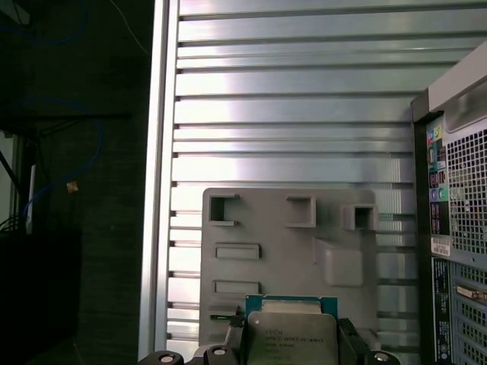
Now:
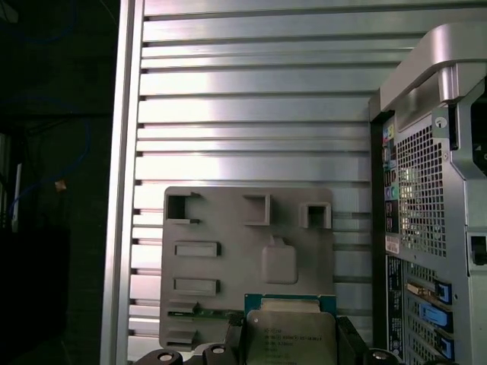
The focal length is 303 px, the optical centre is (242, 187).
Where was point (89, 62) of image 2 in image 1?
[101, 63]
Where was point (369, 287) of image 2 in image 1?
[414, 289]
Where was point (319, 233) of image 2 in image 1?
[361, 234]
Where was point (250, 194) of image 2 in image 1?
[295, 195]
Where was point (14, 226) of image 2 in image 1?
[28, 228]
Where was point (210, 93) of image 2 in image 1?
[247, 93]
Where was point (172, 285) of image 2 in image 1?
[212, 288]
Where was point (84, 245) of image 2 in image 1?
[96, 247]
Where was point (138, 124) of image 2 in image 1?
[174, 125]
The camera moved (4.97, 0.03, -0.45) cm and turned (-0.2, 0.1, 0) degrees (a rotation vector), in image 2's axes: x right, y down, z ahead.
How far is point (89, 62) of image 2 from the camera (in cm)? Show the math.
In image 1: (101, 63)
Lens distortion: small
With the camera's turn undone = (101, 63) rotated by (0.2, -0.1, 0) degrees = (100, 62)
Shift in x = 100 − 89 = 11 px
Pixels from centre = 100 − 242 = -142 px
Depth = (focal length × move right − pixels from centre × move ahead) / shift = (303 × 4.97 − (-142) × (-0.45)) / 11 = (1505.91 − 63.9) / 11 = 1442.01 / 11 = 131.1 cm
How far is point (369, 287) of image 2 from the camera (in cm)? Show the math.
In image 1: (414, 289)
Lens distortion: small
With the camera's turn undone = (414, 289) rotated by (0.2, -0.1, 0) degrees = (413, 288)
Shift in x = 413 − 369 = 44 px
Pixels from centre = 413 − 242 = 171 px
Depth = (focal length × move right − pixels from centre × move ahead) / shift = (303 × 4.97 − 171 × (-0.45)) / 44 = (1505.91 − (-76.95)) / 44 = 1582.86 / 44 = 36.0 cm
